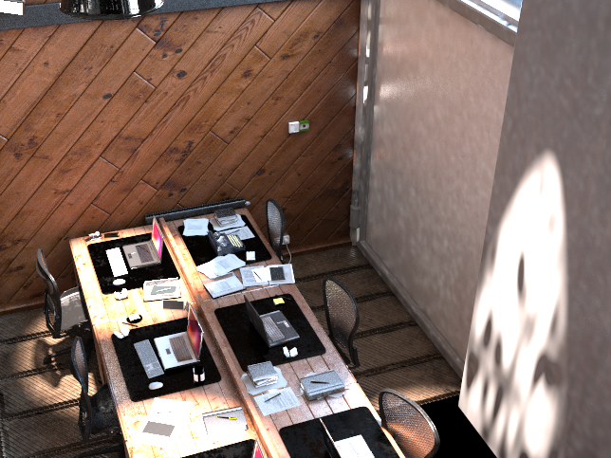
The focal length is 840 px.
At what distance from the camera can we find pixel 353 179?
881 centimetres

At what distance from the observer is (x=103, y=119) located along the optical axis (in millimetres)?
7547

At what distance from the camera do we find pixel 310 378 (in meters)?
6.19

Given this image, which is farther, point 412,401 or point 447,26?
point 447,26

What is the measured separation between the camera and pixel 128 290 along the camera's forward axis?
7.20m

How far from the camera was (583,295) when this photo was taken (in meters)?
5.04

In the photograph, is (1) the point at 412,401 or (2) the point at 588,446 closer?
(2) the point at 588,446

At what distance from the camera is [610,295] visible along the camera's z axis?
4807 mm

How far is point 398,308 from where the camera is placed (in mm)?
8241

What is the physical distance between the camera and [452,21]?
6.60 metres

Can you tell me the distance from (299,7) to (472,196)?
241 centimetres

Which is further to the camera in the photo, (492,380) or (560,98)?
(492,380)

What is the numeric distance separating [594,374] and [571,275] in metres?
0.61

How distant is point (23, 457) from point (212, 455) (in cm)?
188

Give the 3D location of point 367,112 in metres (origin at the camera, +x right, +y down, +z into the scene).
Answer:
(0.61, -1.13, 8.29)

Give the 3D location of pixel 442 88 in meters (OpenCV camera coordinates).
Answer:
(1.11, -1.14, 6.92)

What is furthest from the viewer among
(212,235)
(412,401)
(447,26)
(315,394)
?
(212,235)

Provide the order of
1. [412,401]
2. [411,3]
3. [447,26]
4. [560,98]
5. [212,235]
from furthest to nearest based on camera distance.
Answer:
[212,235]
[411,3]
[447,26]
[412,401]
[560,98]

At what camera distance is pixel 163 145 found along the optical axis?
7.88 metres

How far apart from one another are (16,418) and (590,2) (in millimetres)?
5339

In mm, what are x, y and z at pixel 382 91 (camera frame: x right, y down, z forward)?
(727, -1289, 8012)

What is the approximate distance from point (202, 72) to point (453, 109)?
2.33 metres

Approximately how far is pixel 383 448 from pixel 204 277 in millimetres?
2479
